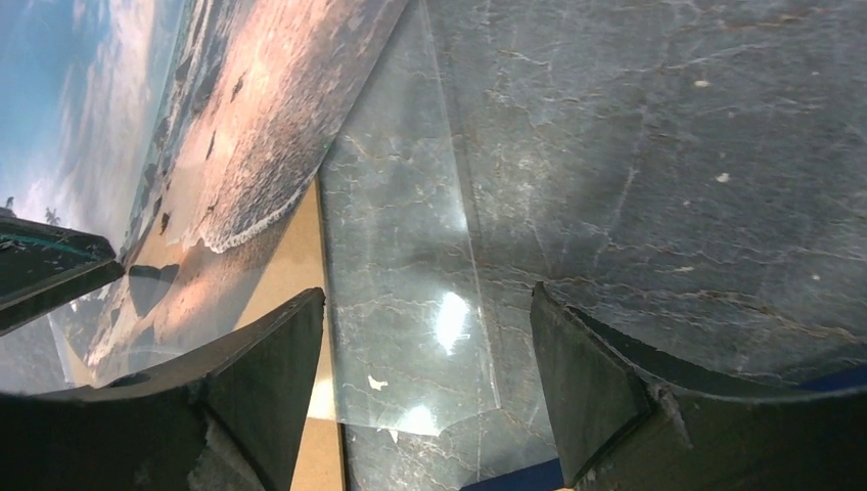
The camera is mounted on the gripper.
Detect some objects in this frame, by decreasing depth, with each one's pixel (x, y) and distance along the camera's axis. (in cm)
clear plastic sheet: [196, 168]; 22.9 cm
brown cardboard sheet: [297, 265]; 20.5 cm
black plastic part: [43, 268]; 19.9 cm

